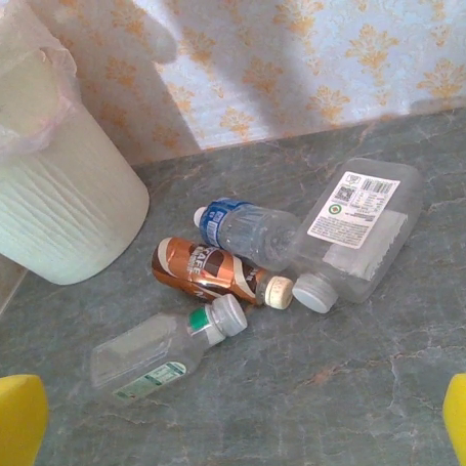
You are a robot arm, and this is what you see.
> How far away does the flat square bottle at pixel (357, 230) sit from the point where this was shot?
~14.6 inches
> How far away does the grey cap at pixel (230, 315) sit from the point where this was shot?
~15.3 inches
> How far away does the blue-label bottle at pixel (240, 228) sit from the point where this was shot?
~16.6 inches
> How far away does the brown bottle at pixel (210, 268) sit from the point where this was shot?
~16.7 inches
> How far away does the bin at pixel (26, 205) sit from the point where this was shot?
~18.7 inches
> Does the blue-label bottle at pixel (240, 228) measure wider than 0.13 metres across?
No
